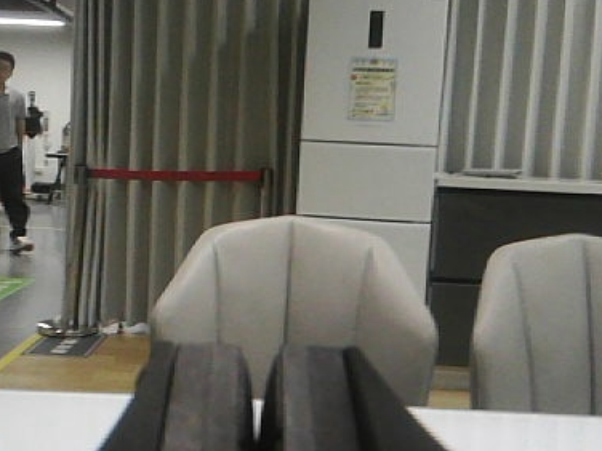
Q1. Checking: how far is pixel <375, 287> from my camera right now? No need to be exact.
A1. 1.37 m

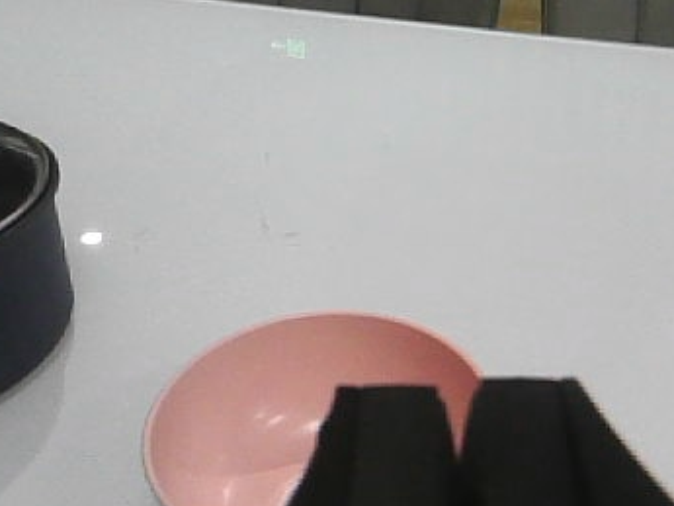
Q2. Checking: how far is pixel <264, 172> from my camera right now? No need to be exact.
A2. 0.67 m

